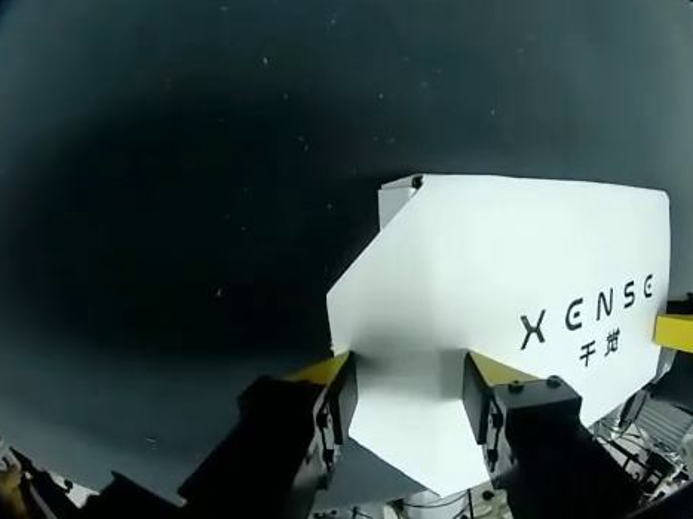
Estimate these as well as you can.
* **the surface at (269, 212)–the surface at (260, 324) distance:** 5 cm.
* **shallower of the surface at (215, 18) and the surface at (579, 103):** The surface at (215, 18).
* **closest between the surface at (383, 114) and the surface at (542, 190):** The surface at (542, 190).
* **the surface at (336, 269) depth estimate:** 14 cm.
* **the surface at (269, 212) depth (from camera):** 13 cm.
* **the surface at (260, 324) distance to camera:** 14 cm.
